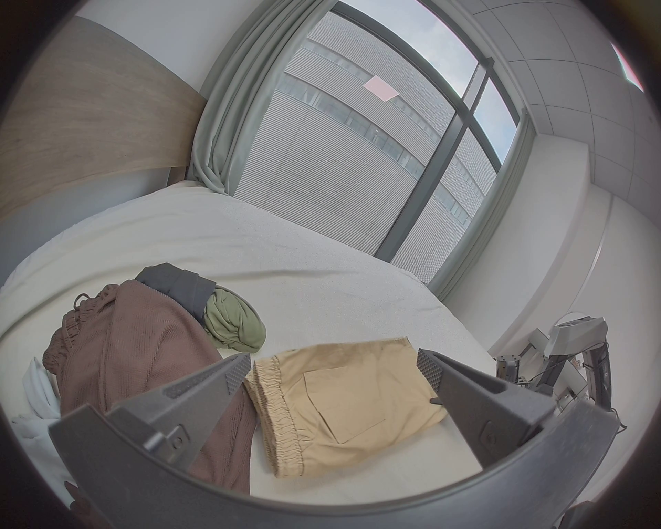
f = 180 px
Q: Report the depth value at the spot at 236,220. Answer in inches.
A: Approx. 27.2 in.
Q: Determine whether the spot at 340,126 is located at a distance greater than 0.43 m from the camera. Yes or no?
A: Yes.
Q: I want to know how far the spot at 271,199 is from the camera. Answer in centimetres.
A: Approx. 114.3 cm.
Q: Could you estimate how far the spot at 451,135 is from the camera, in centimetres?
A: Approx. 115.3 cm.
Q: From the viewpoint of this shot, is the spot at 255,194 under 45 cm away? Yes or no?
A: No.
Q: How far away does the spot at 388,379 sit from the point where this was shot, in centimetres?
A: Approx. 32.2 cm.
